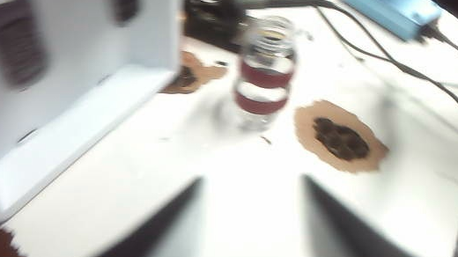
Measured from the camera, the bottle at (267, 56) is 39.2 cm away.
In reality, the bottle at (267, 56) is 5.4 cm wide.
